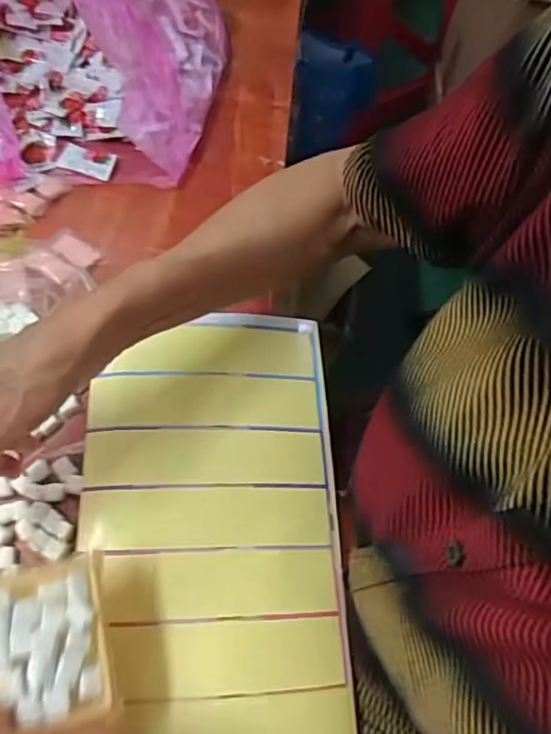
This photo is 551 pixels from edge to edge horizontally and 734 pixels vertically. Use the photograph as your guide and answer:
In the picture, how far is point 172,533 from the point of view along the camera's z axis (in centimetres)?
38.0

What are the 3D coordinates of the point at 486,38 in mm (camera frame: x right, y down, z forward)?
(352, -563, 954)

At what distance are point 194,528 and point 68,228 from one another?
27.2cm

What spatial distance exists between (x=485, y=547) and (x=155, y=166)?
0.409m

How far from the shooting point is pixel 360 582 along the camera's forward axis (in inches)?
13.65

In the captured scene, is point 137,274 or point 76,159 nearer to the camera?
point 137,274

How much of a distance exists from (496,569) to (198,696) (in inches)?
7.41

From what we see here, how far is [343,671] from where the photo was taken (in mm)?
364

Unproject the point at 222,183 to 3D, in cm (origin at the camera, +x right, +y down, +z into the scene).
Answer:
(-5.1, -17.1, 50.4)

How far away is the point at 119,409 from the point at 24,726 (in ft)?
0.610

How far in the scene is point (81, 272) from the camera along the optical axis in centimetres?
44.0

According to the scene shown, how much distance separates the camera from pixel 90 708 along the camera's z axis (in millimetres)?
279

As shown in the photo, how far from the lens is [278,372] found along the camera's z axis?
1.417ft

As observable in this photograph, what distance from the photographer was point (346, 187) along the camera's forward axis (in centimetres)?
34.2

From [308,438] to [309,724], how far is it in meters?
0.172

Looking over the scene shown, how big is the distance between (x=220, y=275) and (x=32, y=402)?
0.433 feet

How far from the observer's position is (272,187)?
34.7 centimetres

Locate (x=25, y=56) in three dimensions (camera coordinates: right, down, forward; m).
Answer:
(-0.252, -0.313, 0.524)

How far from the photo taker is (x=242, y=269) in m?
0.341
